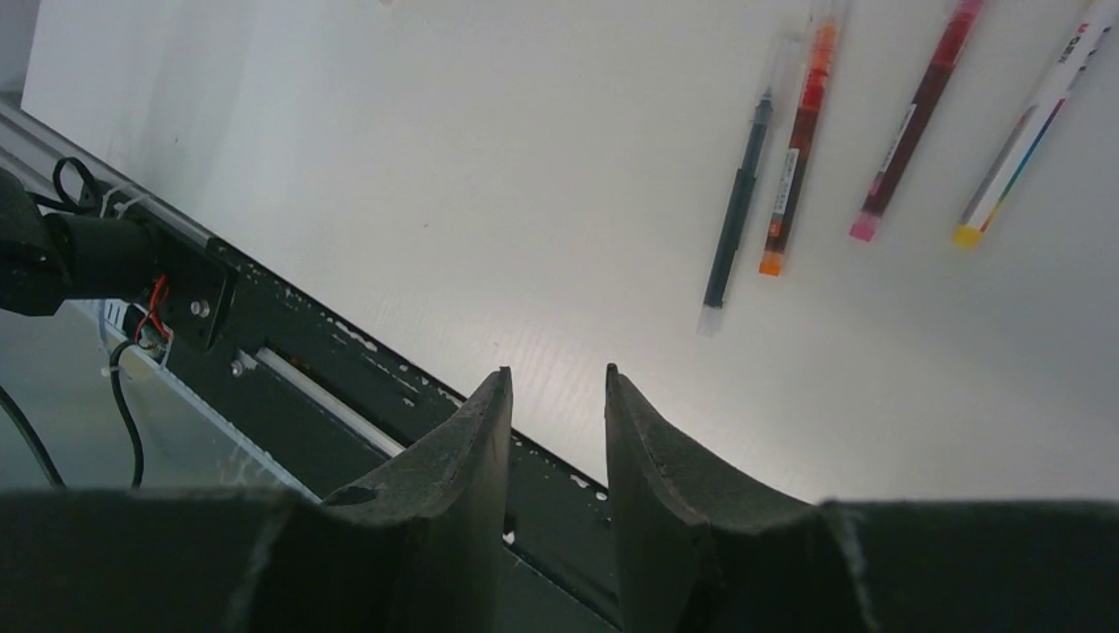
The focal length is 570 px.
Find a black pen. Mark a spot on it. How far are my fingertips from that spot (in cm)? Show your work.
Where the fingertips would meet: pixel (558, 381), depth ≈ 14.9 cm
Black pen: pixel (787, 46), depth ≈ 26.1 cm
Ahead = object depth − fingertip depth = 26.1 − 14.9 = 11.2 cm
Right of the fingertips ≈ 10.4 cm
Down from the fingertips ≈ -14.1 cm
Total distance = √(ahead² + right² + down²) = √(11.2² + 10.4² + (-14.1)²) = 20.8 cm
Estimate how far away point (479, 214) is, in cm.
33.3
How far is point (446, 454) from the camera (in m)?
0.090
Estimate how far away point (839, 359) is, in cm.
25.7
